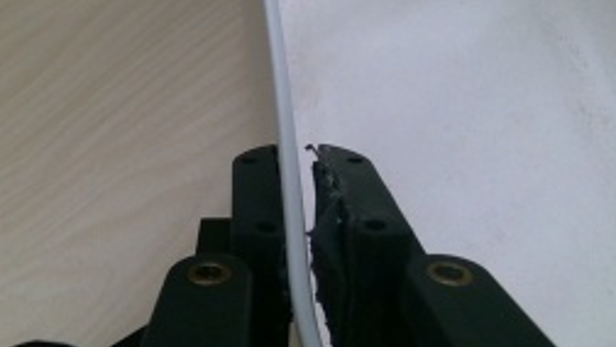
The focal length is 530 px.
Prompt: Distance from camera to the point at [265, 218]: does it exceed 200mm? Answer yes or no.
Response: No.

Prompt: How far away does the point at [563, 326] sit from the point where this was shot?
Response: That's 21.2cm.

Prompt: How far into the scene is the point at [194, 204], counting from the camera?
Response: Around 23.0cm.

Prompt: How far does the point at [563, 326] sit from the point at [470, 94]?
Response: My estimate is 10.9cm.

